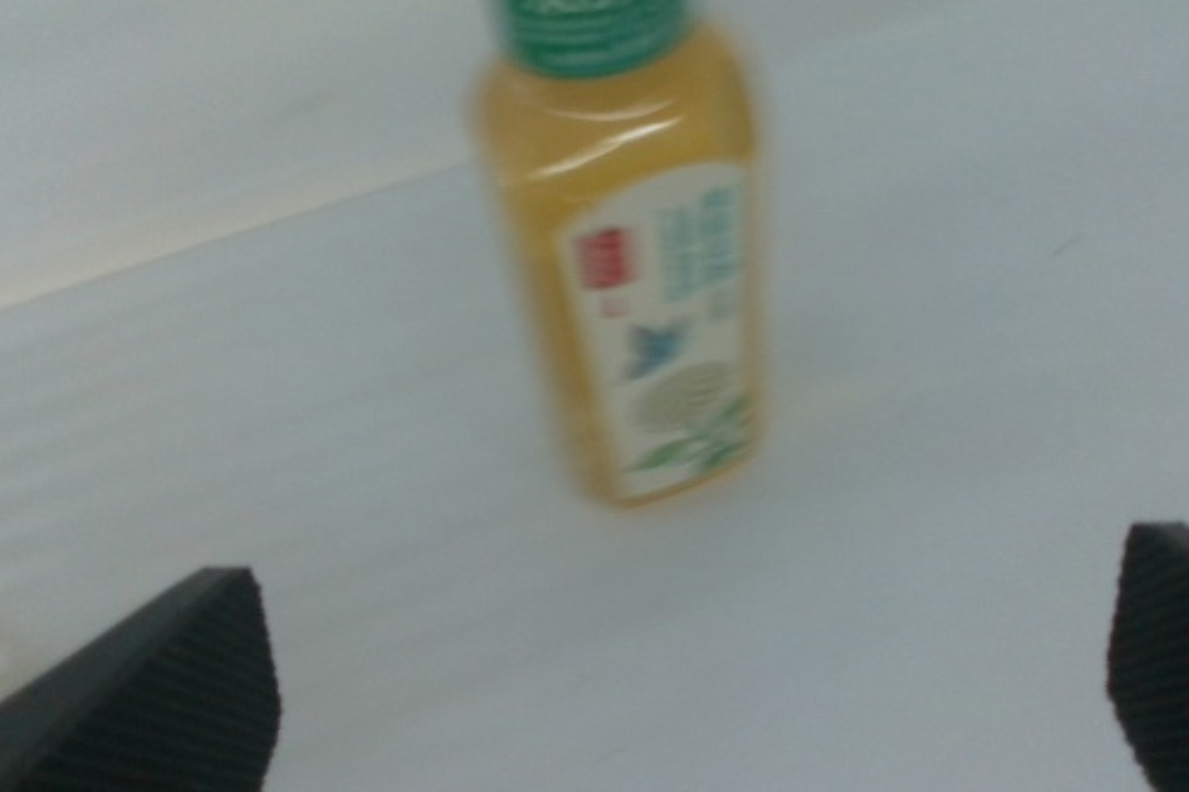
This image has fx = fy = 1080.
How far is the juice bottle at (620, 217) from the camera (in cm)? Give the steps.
Real span ≈ 5.6 cm
Opposite edges: (505, 221), (755, 214)
Span in pixels = √((755 − 505)² + (221 − 214)²) = 250 px
Depth = focal length × real span ÷ span in pixels = 1080 × 5.6 ÷ 250 = 24.2 cm
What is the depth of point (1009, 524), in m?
0.317
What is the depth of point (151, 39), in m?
0.388
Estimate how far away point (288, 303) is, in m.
0.423
